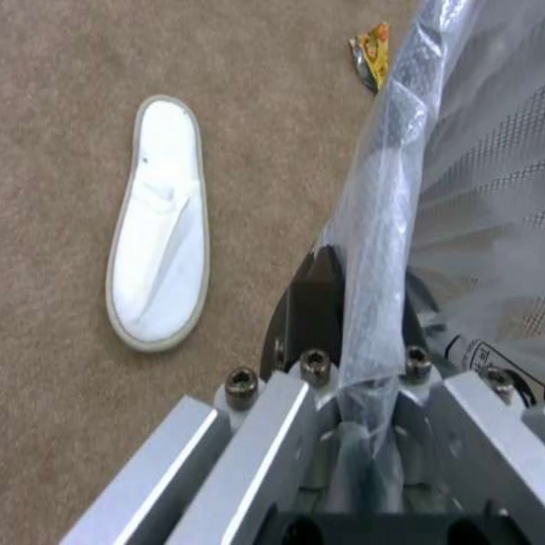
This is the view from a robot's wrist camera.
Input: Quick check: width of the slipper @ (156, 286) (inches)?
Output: ~4.0 inches
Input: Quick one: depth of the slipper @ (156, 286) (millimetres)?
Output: ~409 millimetres
